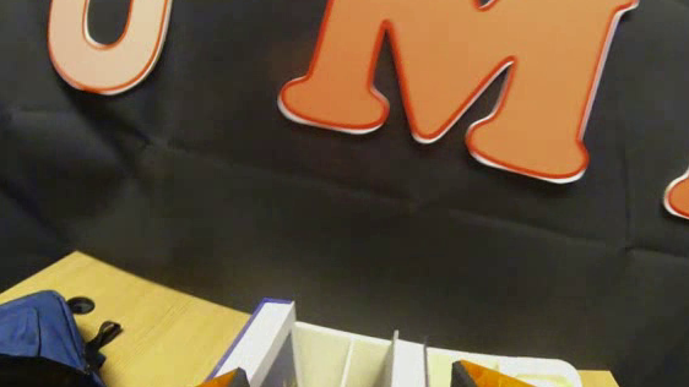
**Question:** farther from camera: the point at <630, 347> or the point at <665, 210>?
**Answer:** point at <630, 347>

**Question:** quick q: the point at <101, 27> under 90 cm from the cam?
**Answer:** Yes

**Question:** Guess how far the point at <481, 10> is from the lens. Measure in cm. Round it.
**Answer:** 34

**Question:** distance from camera to the point at <303, 233> (cm)? Round it.
**Answer:** 49

**Question:** What depth would a depth sensor at the camera report for the point at <10, 164> (cm)? Round it.
**Answer:** 53

**Question:** i need the depth for the point at <639, 190>
Measure in cm. Round it.
**Answer:** 40

**Question:** what is distance between the point at <630, 347> and the point at <639, 190>
Measure in cm. Round it.
**Answer:** 36

**Question:** Checking: how far is the point at <303, 233> from the point at <10, 164> (cm)? Round it.
**Answer:** 59

